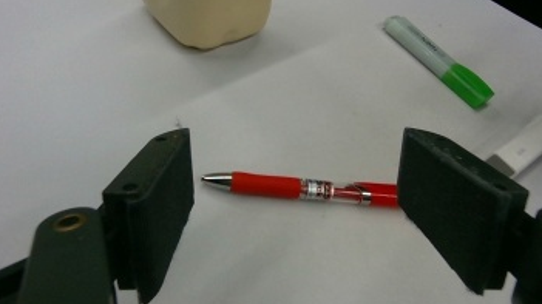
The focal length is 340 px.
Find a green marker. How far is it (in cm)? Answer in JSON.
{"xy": [465, 84], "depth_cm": 29.0}
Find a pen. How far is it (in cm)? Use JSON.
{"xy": [368, 193], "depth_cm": 19.6}
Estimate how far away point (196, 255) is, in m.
0.161
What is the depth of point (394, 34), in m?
0.331
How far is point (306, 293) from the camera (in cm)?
16.1
